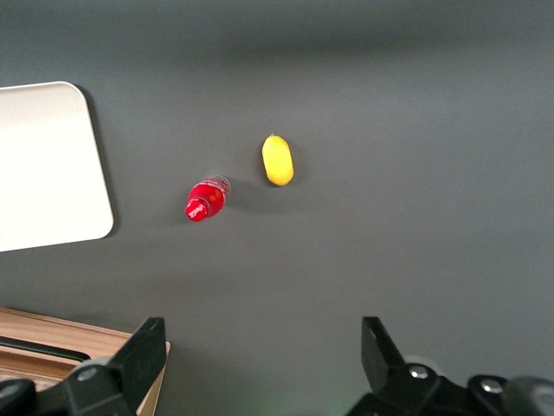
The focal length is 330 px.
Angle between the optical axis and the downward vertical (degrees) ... 12 degrees
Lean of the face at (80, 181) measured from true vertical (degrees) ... 90 degrees
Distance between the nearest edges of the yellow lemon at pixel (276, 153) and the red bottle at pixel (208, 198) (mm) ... 64 mm
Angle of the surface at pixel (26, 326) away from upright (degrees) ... 1 degree
